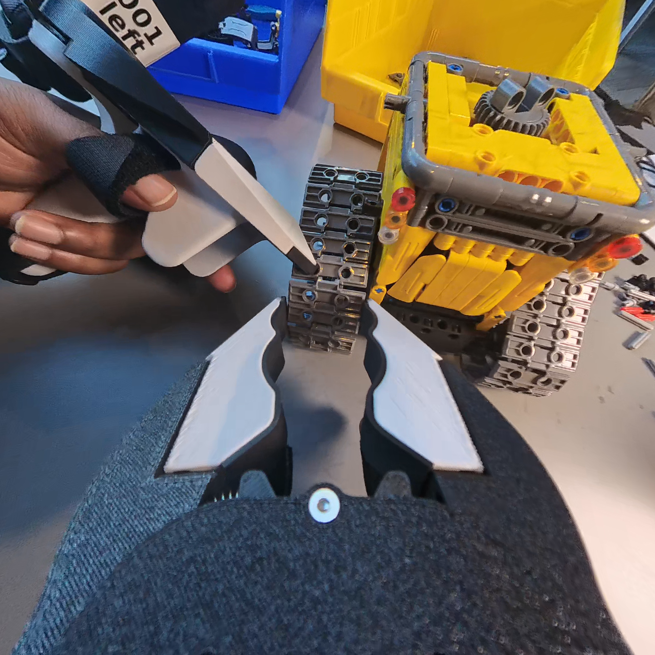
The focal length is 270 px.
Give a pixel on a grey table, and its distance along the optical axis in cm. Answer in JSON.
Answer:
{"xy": [106, 336], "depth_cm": 16.9}

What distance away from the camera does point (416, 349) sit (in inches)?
3.87

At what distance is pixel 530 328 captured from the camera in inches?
5.76

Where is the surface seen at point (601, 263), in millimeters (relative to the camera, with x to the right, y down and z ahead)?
(104, -24, 105)

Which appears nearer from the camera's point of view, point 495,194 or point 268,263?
point 495,194

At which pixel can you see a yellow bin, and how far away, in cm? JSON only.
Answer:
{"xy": [372, 53], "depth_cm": 30.6}

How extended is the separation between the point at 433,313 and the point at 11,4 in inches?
9.82

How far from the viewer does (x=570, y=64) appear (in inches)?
11.55

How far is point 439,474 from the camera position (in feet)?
0.200

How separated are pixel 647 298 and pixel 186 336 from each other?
34.9 cm

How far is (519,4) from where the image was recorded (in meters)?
0.340

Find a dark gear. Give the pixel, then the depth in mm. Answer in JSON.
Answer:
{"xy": [510, 113], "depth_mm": 104}

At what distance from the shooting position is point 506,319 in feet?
0.497

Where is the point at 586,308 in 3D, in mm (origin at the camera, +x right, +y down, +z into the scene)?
(135, -10, 143)

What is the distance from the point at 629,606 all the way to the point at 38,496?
11.44 inches

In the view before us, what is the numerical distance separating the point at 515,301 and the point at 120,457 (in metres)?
0.162

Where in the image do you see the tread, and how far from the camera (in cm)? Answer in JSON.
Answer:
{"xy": [333, 255], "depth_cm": 14.2}

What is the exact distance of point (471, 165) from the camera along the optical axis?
0.297ft

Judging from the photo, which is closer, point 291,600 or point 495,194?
point 291,600

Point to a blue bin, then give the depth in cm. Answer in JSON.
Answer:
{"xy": [241, 71], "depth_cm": 25.4}

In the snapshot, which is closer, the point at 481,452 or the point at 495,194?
the point at 481,452

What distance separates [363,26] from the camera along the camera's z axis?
27.0 centimetres
